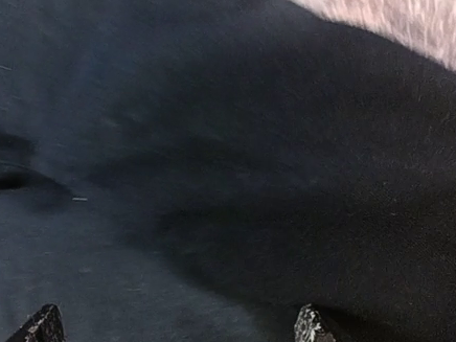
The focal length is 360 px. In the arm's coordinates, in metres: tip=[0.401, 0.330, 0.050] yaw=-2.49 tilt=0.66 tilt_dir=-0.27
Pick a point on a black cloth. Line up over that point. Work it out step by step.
Black cloth: at (114, 134)
Going straight down, the gripper lands at: (214, 292)
Gap right in the image ≈ -0.042 m
Gap up in the image ≈ 0.059 m
Image right, in the arm's axes = (cos(yaw), sin(yaw)) = (cos(-2.49), sin(-2.49)) = (-0.795, -0.606)
Image up, in the arm's axes = (-sin(yaw), cos(yaw)) = (0.606, -0.795)
Move = gap right × image right + gap up × image up = -0.042 × (-0.795, -0.606) + 0.059 × (0.606, -0.795) = (0.069, -0.021) m
Goal = tip + move = (0.401, 0.330) + (0.069, -0.021) = (0.470, 0.309) m
Length of the move = √(0.069² + (-0.021)²) = 0.072 m
Lined up to begin with (within 0.02 m)? 0.072 ≥ 0.02, so no
